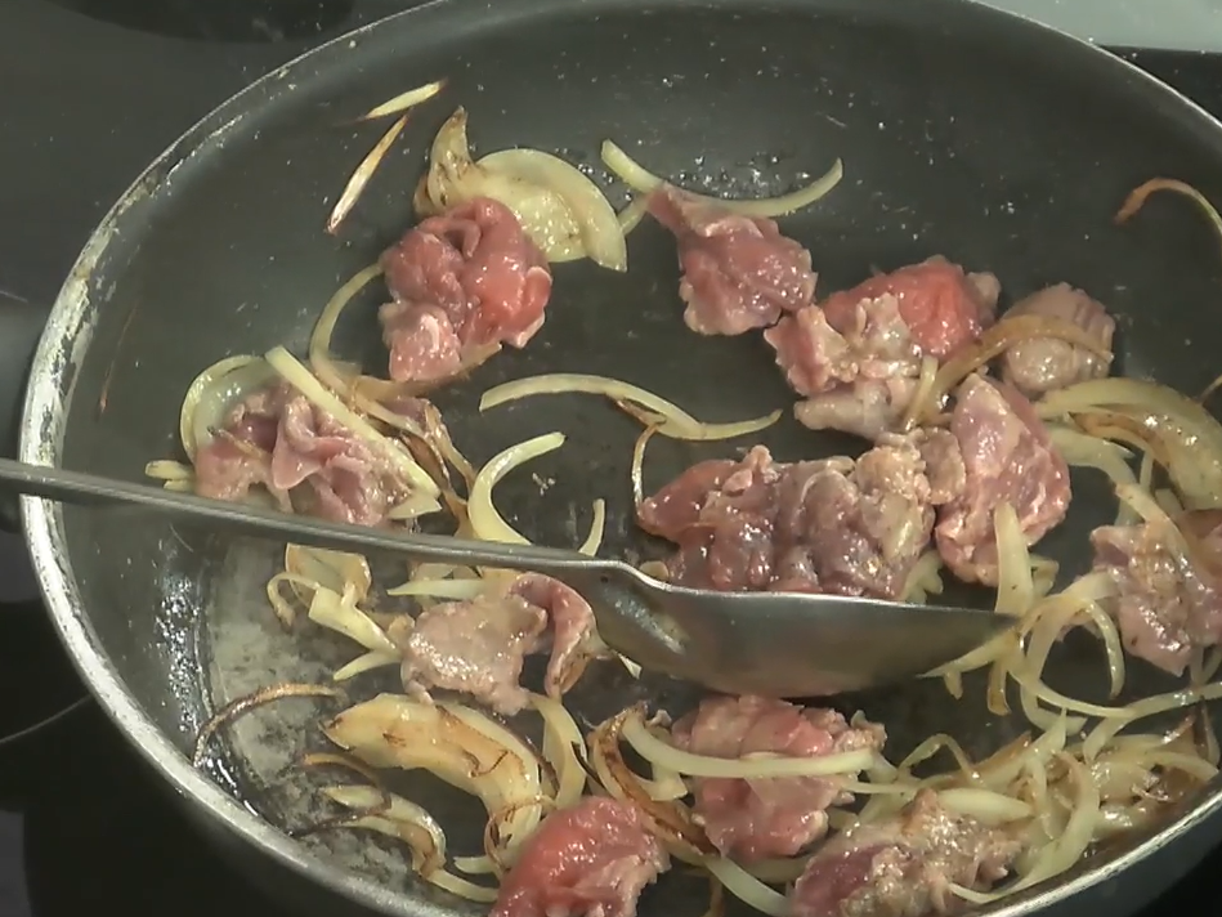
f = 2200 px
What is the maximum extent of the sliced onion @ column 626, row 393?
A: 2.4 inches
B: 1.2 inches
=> A
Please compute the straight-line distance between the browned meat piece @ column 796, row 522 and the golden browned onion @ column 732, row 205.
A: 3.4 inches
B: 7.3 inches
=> A
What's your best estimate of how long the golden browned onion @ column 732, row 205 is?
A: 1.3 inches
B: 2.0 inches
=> B
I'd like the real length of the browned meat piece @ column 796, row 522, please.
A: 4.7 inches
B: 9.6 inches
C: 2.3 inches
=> C
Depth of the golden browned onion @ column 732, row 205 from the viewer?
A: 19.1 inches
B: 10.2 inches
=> A
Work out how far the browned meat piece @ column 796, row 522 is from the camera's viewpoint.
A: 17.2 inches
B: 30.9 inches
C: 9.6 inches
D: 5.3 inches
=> A
